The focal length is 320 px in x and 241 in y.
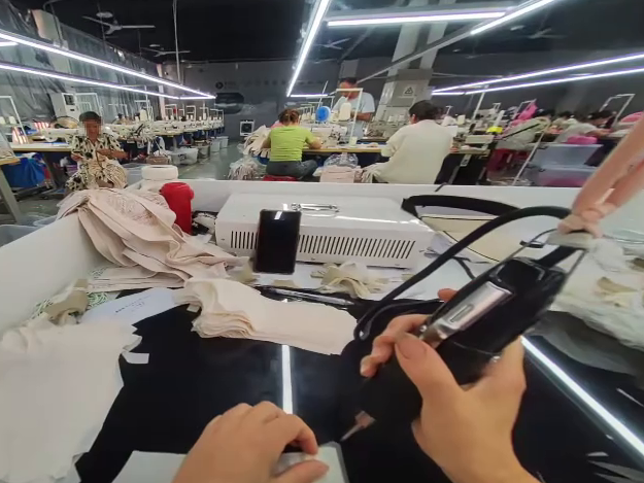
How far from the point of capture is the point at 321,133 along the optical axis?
128.35 inches

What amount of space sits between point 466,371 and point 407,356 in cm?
4.4

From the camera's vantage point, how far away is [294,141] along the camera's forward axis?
2.951 m

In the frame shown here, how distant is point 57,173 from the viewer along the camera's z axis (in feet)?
10.031

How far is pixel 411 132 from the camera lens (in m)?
2.845

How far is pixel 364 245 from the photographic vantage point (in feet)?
2.239

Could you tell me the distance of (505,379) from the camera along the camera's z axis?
229 millimetres

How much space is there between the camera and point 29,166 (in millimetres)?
1952

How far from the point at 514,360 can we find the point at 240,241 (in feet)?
1.565

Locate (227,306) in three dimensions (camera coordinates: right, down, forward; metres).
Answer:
(-0.112, 0.106, 0.377)

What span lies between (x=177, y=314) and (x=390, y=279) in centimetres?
35.9

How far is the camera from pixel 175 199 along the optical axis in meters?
0.642

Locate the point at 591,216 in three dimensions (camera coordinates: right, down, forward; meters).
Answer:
(0.108, -0.013, 0.187)

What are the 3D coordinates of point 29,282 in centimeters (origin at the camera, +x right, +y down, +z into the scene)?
(-40.7, 7.5, 34.8)

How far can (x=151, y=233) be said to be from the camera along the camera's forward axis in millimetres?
522
